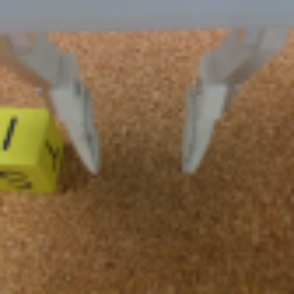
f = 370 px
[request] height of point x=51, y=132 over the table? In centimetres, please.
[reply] Approximately 3 cm.
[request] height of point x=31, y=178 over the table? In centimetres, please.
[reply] Approximately 2 cm.
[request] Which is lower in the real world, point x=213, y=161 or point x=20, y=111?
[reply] Point x=213, y=161.
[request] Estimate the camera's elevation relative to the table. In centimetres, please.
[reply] Approximately 20 cm.
